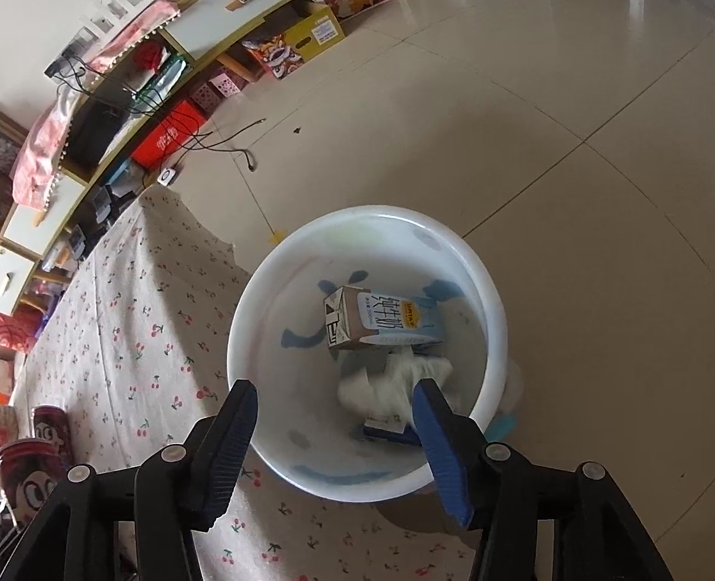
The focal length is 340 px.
Depth check: is pixel (509, 100) in front of pixel (449, 60) from the camera's point of view?
A) No B) Yes
B) Yes
Would you say pixel (274, 28) is behind pixel (254, 370), depth-wise, from the camera's view?
A) No B) Yes
B) Yes
how far pixel (199, 131) from pixel (174, 312)
A) 1004 mm B) 1832 mm
A) 1004 mm
